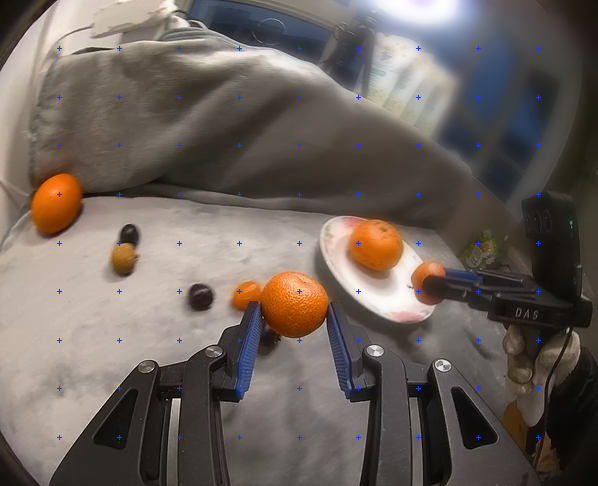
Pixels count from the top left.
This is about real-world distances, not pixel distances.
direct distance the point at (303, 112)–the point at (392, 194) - 0.238 m
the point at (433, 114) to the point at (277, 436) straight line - 0.719 m
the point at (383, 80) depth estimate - 0.386 m
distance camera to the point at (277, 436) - 0.122 m
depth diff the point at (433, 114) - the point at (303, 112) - 0.211 m
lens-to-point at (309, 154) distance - 0.288 m
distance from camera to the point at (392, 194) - 0.398 m
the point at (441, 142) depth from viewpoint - 1.258 m
